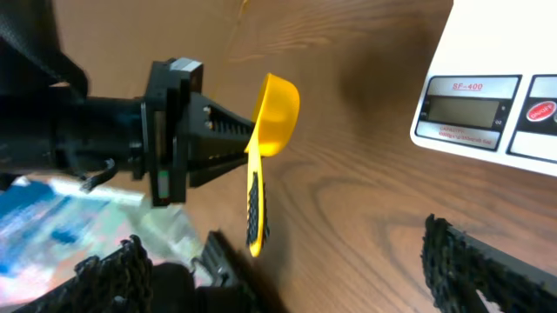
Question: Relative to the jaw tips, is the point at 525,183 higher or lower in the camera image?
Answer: In the camera image, the point at 525,183 appears higher than the jaw tips.

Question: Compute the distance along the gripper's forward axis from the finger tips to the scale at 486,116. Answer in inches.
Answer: 5.1 in from the fingertips.

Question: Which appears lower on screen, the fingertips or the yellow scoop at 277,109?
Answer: In the image, the fingertips appear lower than the yellow scoop at 277,109.

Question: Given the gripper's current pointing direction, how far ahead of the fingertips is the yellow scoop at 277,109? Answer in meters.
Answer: Looks like 0.124 m.

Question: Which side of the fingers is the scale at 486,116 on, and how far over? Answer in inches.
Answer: I'd say 6.1 in to the right.

